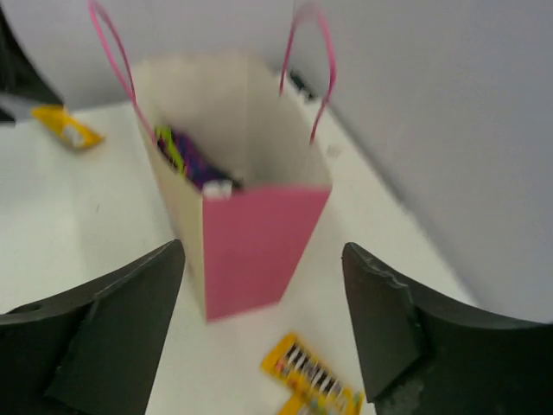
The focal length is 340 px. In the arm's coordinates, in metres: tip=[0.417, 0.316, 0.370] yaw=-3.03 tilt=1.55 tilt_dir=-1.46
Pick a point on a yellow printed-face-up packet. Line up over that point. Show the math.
Yellow printed-face-up packet: at (290, 362)
Spot straight below the gripper: (238, 393)
Offset right in the picture ≈ 0.063 m
Offset up in the picture ≈ 0.035 m
Picture right, in the arm's axes = (cos(yaw), sin(yaw)) = (cos(-3.03), sin(-3.03)) = (-0.994, -0.111)
Picture up, in the arm's axes = (-sin(yaw), cos(yaw)) = (0.111, -0.994)
Move = offset right · picture right + offset up · picture up = 0.063 · (-0.994, -0.111) + 0.035 · (0.111, -0.994) = (-0.059, -0.042) m
Goal = tip + move = (0.417, 0.316) + (-0.059, -0.042) = (0.358, 0.274) m
Length of the move = √((-0.059)² + (-0.042)²) = 0.072 m
Lined up before moving (within 0.02 m)? 0.072 ≥ 0.02, so no
